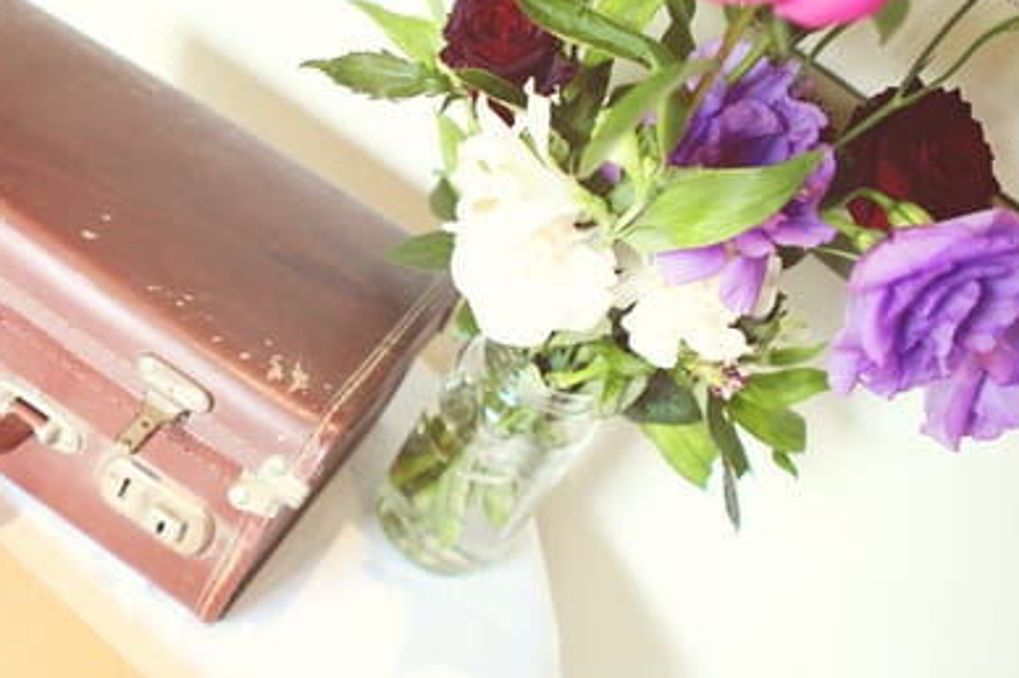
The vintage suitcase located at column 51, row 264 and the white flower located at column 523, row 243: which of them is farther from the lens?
the vintage suitcase

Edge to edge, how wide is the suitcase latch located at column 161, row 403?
around 3 cm

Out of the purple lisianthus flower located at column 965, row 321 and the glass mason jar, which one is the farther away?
the glass mason jar

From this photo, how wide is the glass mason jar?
around 8 cm

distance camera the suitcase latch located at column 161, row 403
around 73 cm

